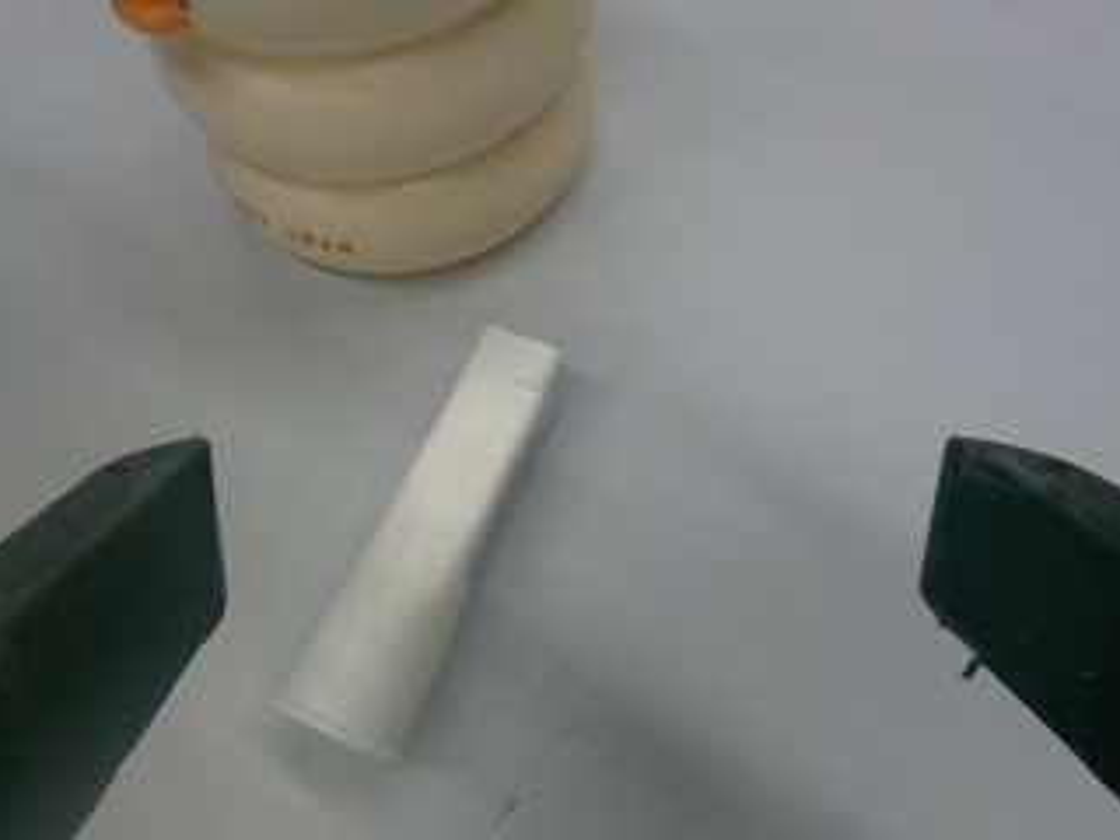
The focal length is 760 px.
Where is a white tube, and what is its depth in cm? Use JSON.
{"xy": [435, 540], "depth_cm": 14.3}
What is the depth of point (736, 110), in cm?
21.6
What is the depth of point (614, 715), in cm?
14.6
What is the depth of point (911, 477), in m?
0.161
